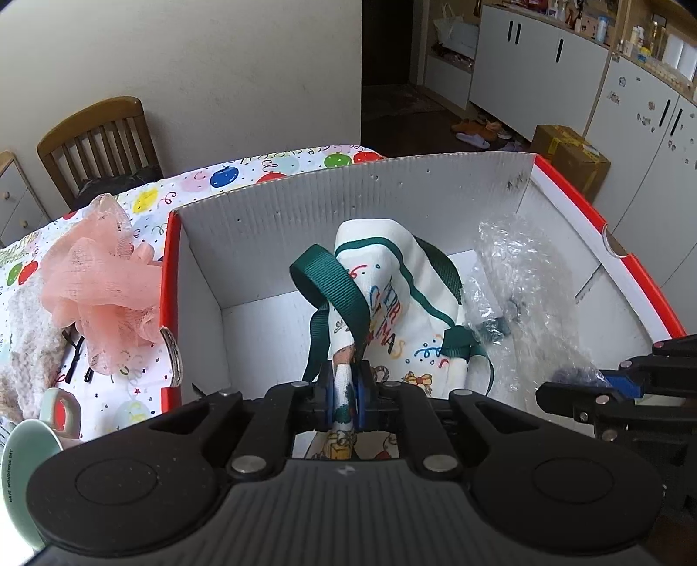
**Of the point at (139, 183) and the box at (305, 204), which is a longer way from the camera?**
Of the point at (139, 183) and the box at (305, 204), the one sitting further away is the point at (139, 183).

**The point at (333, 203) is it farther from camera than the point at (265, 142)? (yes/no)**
no

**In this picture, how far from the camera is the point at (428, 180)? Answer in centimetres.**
The distance between the lens and the point at (428, 180) is 21.8 cm.

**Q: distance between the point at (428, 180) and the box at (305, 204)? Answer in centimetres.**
Between the point at (428, 180) and the box at (305, 204), the distance is 8.9 cm.

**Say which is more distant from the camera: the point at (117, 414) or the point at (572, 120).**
Measured from the camera, the farther of the point at (117, 414) and the point at (572, 120) is the point at (572, 120).

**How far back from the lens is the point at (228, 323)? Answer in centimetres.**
Along the camera's viewing axis, the point at (228, 323) is 24.8 cm out.

